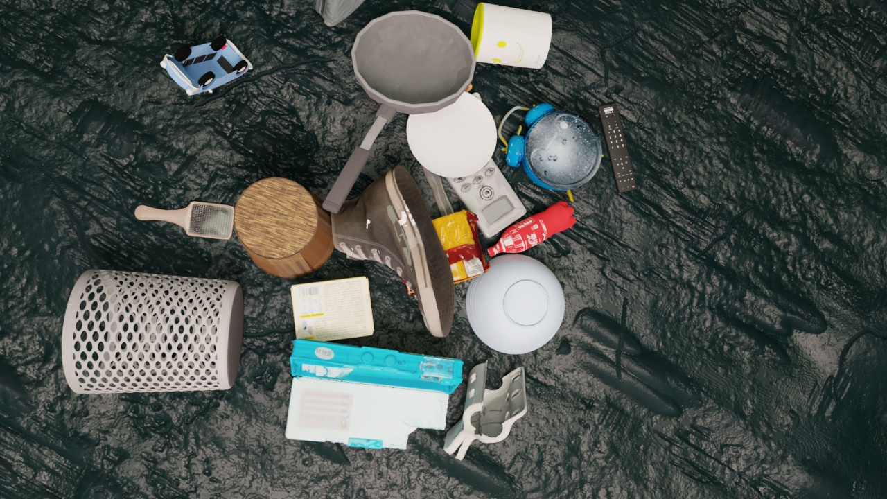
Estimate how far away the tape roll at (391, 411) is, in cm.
91.9
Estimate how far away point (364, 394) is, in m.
0.84
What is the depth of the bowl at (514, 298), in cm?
92.2
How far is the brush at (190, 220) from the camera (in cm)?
90.0
